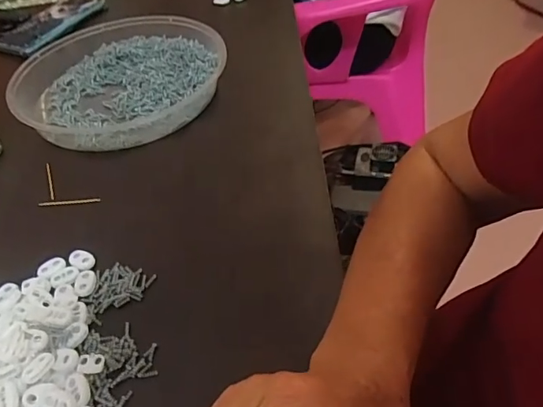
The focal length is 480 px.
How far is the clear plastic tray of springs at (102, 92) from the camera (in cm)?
53.1
